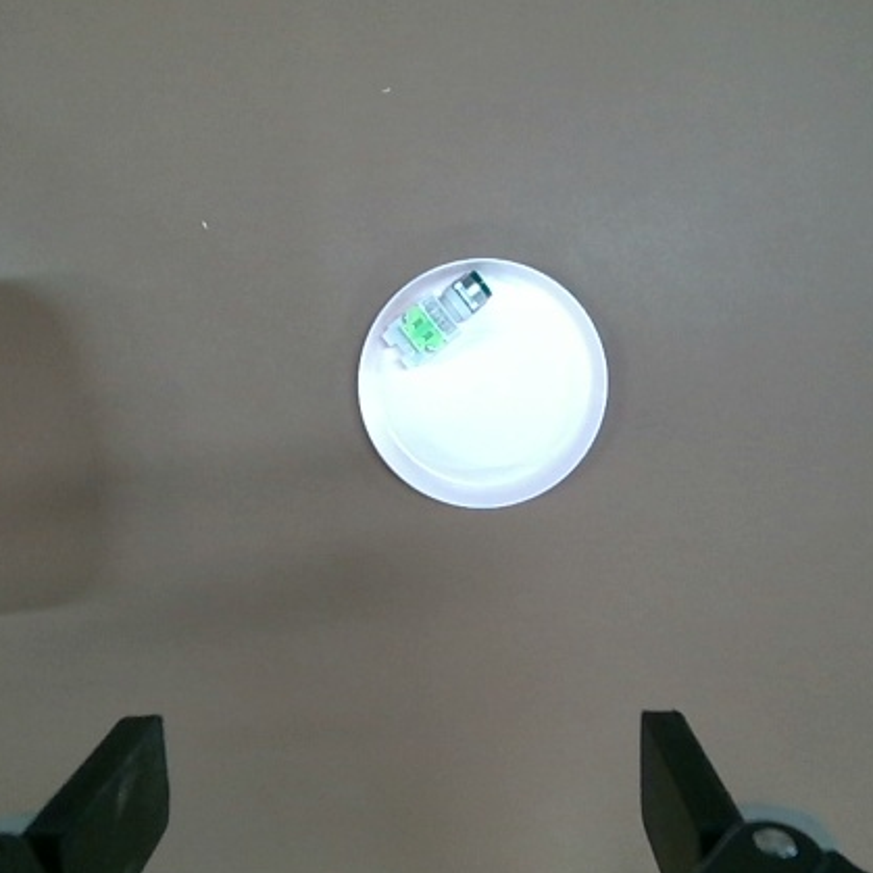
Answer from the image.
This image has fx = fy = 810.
object width the pale pink plate located at (513, 434) (metres)	0.186
